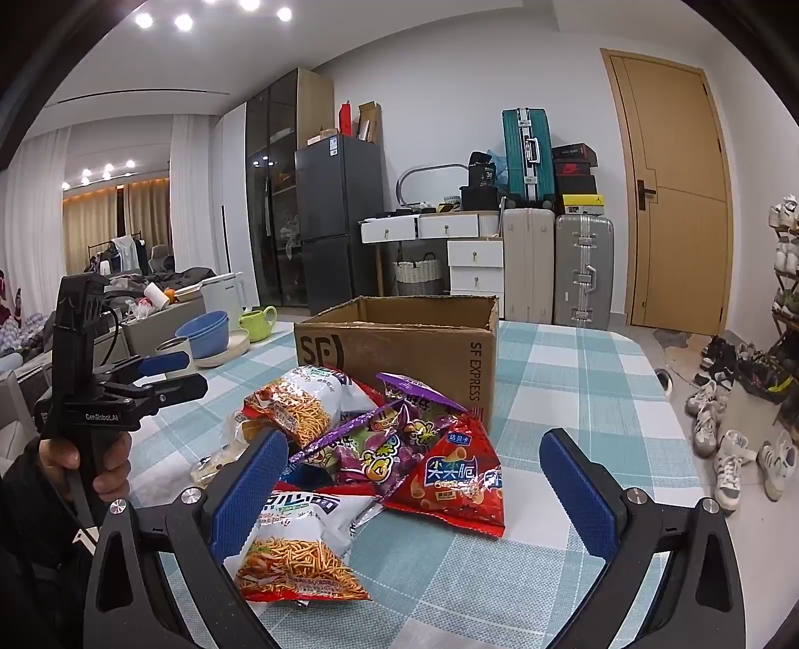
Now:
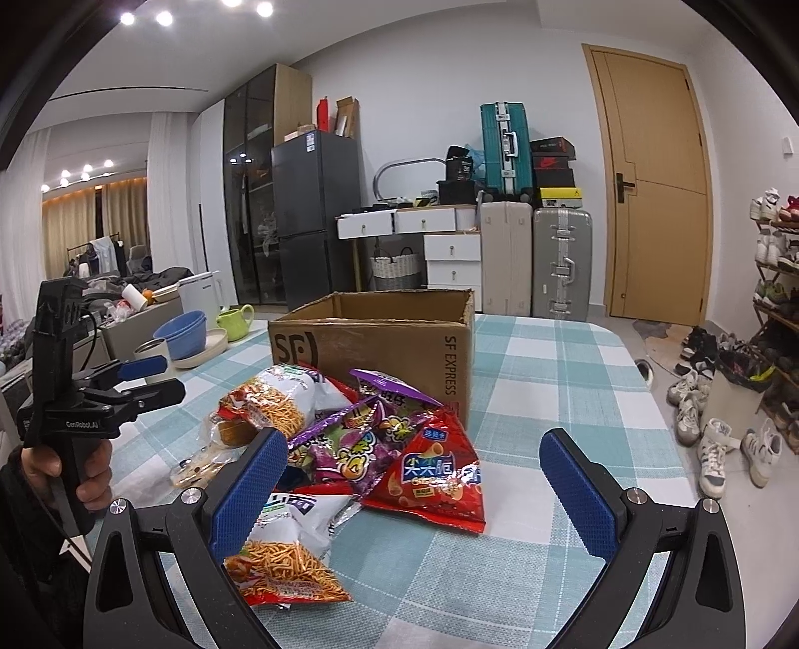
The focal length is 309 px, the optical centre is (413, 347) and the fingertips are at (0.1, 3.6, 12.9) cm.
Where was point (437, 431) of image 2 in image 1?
[461, 435]
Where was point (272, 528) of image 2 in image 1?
[295, 526]
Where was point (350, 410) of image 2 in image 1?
[376, 413]
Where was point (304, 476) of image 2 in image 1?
[327, 476]
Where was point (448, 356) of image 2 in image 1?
[473, 362]
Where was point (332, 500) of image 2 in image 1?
[356, 500]
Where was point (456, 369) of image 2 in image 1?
[480, 375]
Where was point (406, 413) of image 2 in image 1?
[431, 417]
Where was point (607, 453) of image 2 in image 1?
[625, 462]
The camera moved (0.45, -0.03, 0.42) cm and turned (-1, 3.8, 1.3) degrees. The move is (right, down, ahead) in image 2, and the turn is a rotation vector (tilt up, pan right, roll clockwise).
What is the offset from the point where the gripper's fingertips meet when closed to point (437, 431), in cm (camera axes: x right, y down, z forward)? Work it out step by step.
In image 1: (461, 435)
Lens distortion: small
With the camera's turn undone = (461, 435) rotated by (1, -3.8, -1.3) degrees = (442, 428)
Disparity in x = 442 - 437 = 5 px, too small to triangulate
Depth ≈ 20.5 cm
Right of the camera ≈ 1.6 cm
Down from the camera ≈ 5.8 cm
Offset = (right, down, depth) - fingertips = (1.6, 5.8, 20.5) - (0.1, 3.6, 12.9) = (1.5, 2.2, 7.6) cm
Is that point where the fingertips would close? no
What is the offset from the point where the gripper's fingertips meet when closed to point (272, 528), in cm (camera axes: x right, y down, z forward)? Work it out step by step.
In image 1: (295, 526)
Lens distortion: too large to triangulate
Depth ≈ 13.7 cm
Right of the camera ≈ -7.9 cm
Down from the camera ≈ 10.1 cm
Offset = (right, down, depth) - fingertips = (-7.9, 10.1, 13.7) - (0.1, 3.6, 12.9) = (-8.0, 6.5, 0.8) cm
Is that point where the fingertips would close? no
